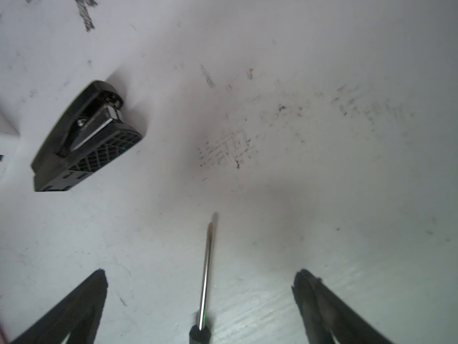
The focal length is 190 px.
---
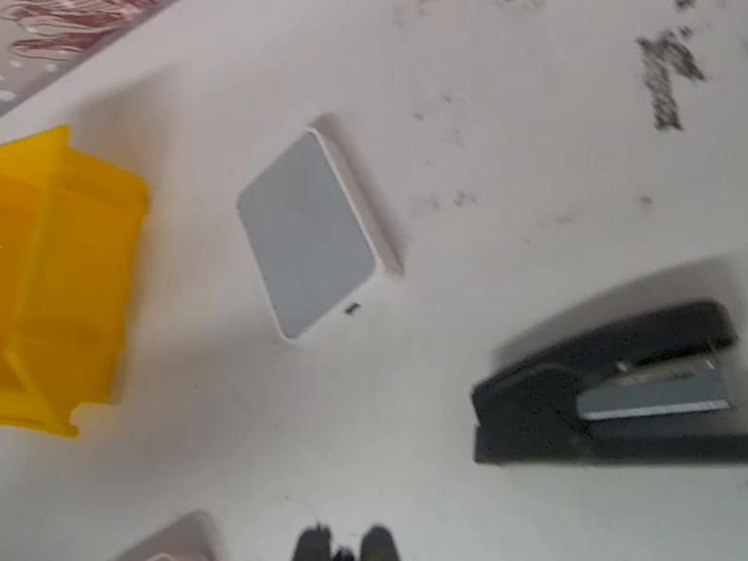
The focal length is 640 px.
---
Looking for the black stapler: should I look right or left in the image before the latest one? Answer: Left
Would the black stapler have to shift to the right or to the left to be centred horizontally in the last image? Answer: Left
